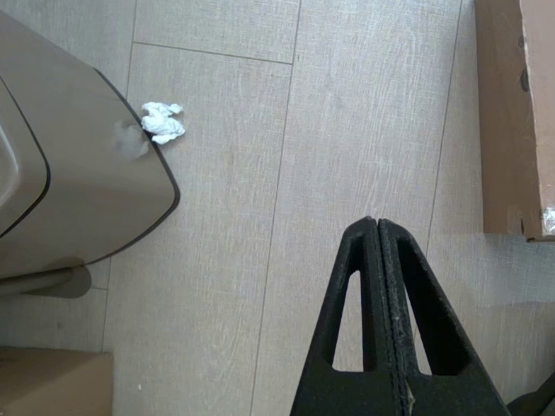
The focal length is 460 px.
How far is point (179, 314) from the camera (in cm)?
65.5
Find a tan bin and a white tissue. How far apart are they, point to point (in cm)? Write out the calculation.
Tan bin: pixel (64, 199), depth: about 36.2 cm
White tissue: pixel (158, 123), depth: about 60.2 cm
Gap across the image: about 13.0 cm
Depth gap = 60.2 - 36.2 = 24.0 cm
Total distance = sqrt(gap across the image^2 + depth gap^2) = sqrt(13.0^2 + 24.0^2) = 27.3 cm
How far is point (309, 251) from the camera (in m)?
0.645
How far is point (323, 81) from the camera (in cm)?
62.0
